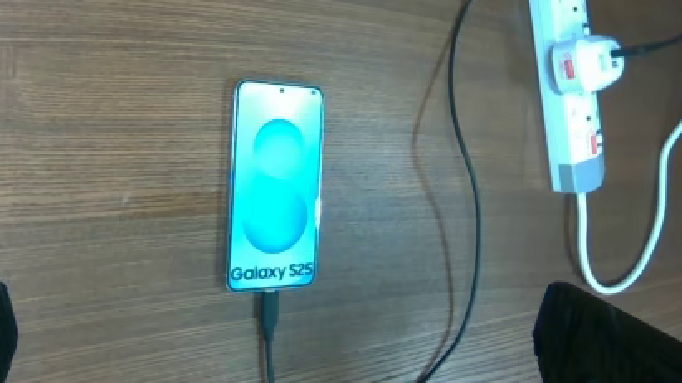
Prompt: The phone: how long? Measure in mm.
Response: The physical length of the phone comes to roughly 145 millimetres.

